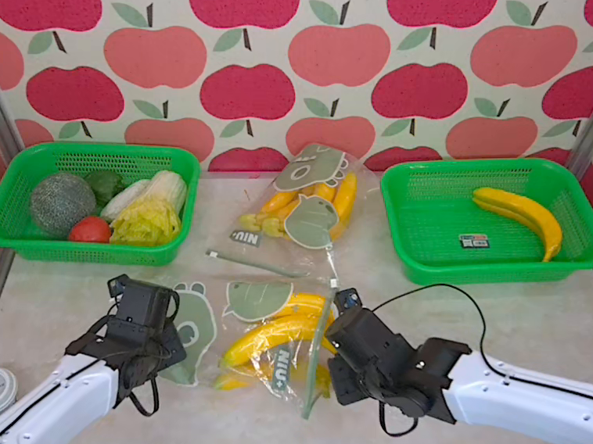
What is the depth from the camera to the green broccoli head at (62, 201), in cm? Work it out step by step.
Actual size ≈ 11.4 cm
Edge pixels: (39, 223), (84, 179)
Apparent size = √((84 - 39)² + (223 - 179)²) = 63 px
Focal length ≈ 570 px
Depth = focal length · actual size / apparent size = 570 · 11.4 / 63 = 103.1 cm
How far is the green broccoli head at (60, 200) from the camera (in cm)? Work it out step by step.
Actual size ≈ 10.5 cm
Edge pixels: (39, 179), (80, 220)
Apparent size = √((80 - 39)² + (220 - 179)²) = 58 px
Depth = focal length · actual size / apparent size = 570 · 10.5 / 58 = 103.2 cm
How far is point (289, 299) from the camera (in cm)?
86.8
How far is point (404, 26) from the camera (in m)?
1.03
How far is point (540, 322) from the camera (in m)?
1.01
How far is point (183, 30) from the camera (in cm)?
102.4
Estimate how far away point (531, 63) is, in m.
1.07
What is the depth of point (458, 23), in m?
1.02
